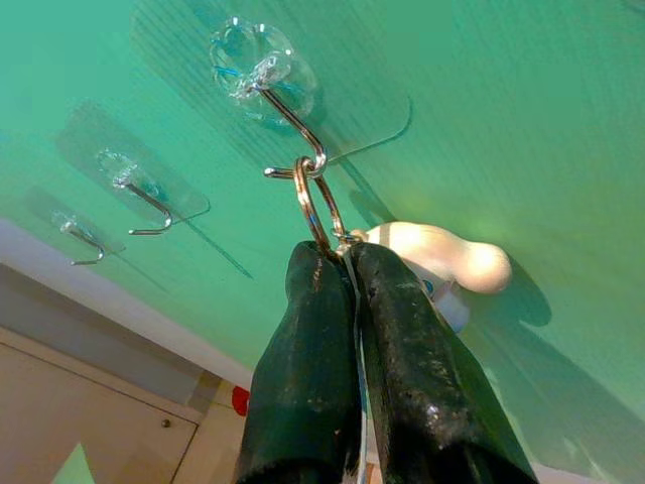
Q1. Camera-to-cream fob at pixel x=444, y=253 range? (Unit: mm) Reply in plain English.
A1. The photo places the cream fob at pixel x=444, y=253 at a depth of 117 millimeters.

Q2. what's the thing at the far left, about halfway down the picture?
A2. It's a metal hook on a clear stick-on pad.

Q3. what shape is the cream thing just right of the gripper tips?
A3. Rounded, with a bulbous end

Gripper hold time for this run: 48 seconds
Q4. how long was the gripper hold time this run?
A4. The gripper hold time was 48 seconds.

Q5. Estimate depth: the surface at x=289, y=92. (Unit: mm) Reply in plain English.
A5. Measured from the camera, the surface at x=289, y=92 is 104 millimeters away.

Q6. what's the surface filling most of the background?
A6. It's a smooth green panel or wall.

